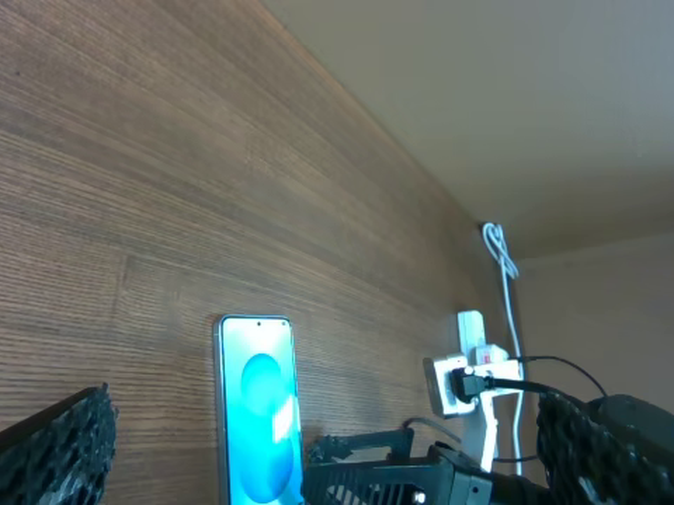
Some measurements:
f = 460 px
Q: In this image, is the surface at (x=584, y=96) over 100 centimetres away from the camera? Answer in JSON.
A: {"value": false}
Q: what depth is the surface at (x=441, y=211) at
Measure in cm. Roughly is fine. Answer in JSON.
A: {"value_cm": 73}
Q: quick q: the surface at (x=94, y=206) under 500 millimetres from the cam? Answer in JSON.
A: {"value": true}
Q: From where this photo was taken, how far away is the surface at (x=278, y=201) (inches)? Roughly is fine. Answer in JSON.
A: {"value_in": 15}
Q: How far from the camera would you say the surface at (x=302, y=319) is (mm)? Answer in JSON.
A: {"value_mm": 373}
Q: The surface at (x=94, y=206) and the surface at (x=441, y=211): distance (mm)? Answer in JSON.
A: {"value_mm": 575}
